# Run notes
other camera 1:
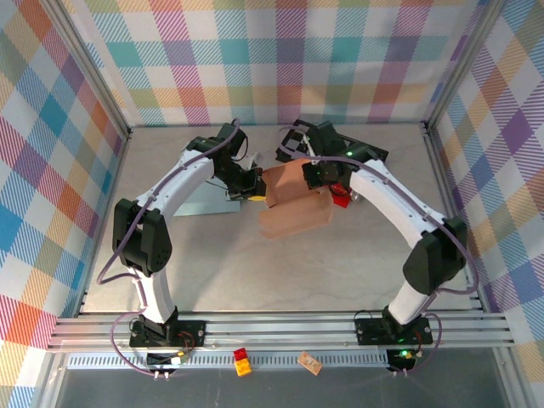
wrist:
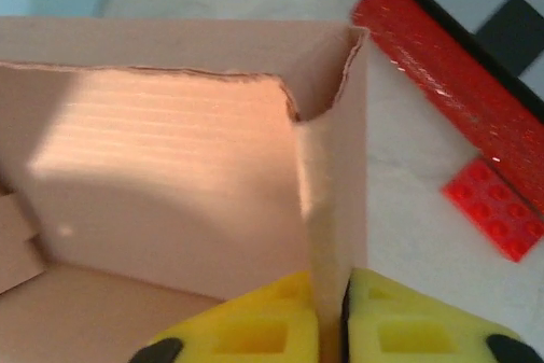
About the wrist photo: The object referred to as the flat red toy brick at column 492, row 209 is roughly sixty-three millimetres long.
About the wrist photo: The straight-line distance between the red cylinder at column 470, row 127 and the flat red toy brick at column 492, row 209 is fifty-four millimetres.
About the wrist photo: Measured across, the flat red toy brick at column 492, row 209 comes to thirty-two millimetres.
